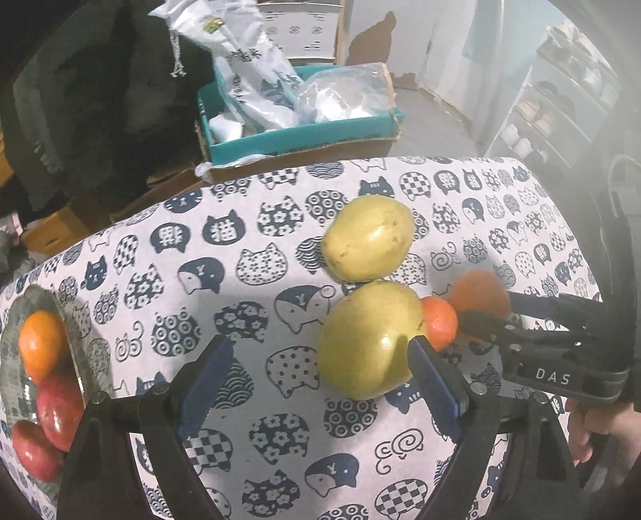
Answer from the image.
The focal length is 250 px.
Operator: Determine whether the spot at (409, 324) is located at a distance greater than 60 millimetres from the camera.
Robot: Yes.
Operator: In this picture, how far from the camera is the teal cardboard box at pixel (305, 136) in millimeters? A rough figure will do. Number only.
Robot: 335
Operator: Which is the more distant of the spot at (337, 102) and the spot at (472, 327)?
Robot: spot at (337, 102)
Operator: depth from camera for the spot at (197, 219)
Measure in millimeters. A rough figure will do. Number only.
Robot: 199
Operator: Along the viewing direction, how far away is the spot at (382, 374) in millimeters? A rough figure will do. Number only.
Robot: 126
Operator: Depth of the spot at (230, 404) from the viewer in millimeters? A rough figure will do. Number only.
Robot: 141
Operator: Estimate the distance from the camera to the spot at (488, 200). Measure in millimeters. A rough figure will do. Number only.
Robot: 262
